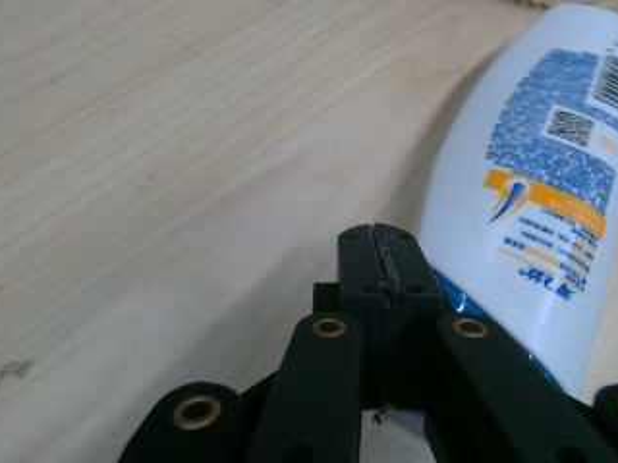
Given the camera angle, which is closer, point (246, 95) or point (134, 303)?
point (134, 303)

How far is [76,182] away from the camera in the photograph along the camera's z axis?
145 mm

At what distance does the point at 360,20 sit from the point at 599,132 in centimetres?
11.4

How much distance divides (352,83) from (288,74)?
26mm

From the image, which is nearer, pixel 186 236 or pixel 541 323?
pixel 541 323

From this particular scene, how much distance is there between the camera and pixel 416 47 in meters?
0.185

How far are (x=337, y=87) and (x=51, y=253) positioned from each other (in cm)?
11.9

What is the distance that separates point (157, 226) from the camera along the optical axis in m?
0.141

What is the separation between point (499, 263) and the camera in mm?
107

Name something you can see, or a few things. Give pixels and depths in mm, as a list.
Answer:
- bottle (545, 184): 114 mm

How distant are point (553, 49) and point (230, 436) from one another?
0.528 ft

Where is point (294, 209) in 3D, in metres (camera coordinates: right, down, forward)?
(-0.005, -0.008, 0.147)

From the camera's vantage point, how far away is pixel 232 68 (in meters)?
0.172

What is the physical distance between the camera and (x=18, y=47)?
6.61 inches

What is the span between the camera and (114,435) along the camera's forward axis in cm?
11.5

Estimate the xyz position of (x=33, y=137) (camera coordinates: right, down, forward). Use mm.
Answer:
(-95, -33, 151)

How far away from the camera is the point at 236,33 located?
0.180 metres
